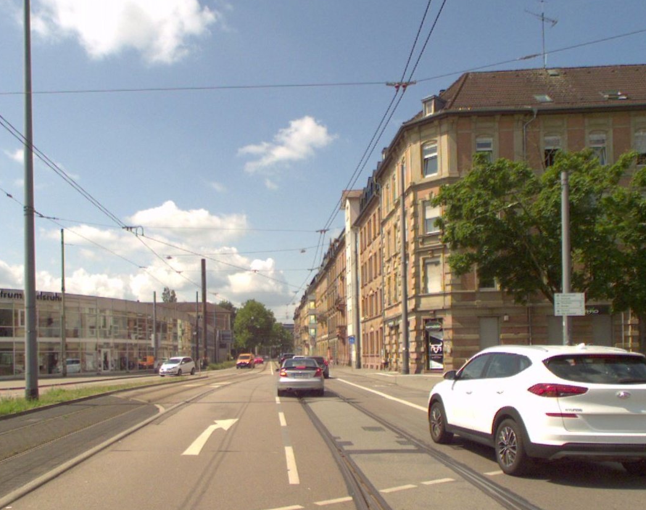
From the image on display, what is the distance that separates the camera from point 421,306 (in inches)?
1499

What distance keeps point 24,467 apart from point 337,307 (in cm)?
6812

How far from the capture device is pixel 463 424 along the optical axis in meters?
9.29

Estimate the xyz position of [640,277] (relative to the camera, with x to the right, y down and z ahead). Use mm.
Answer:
(14748, 1318, 31334)

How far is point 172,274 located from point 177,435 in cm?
1804

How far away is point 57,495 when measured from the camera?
6.02 m

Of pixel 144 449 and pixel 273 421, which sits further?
pixel 273 421

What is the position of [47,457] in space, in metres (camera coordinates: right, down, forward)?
(-4.34, 3.10, 8.54)

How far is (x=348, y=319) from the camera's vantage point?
217ft

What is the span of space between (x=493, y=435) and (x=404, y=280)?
30052 millimetres

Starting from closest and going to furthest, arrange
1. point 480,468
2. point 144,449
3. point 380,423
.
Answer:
point 480,468
point 144,449
point 380,423

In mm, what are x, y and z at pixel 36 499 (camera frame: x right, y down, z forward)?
(-3099, 2579, 5773)

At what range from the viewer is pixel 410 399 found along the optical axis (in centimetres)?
2069

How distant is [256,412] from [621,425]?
10611mm

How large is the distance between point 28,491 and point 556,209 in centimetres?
2410

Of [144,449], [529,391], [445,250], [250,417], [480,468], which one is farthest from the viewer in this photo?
[445,250]

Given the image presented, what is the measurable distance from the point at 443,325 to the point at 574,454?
30720 mm

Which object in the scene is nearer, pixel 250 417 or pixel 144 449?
pixel 144 449

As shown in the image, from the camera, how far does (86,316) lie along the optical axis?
56.5 meters

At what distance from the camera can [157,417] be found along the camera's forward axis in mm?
13848

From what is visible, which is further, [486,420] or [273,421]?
[273,421]

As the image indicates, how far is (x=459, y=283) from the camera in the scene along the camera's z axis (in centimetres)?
3714

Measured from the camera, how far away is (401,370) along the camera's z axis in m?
41.7
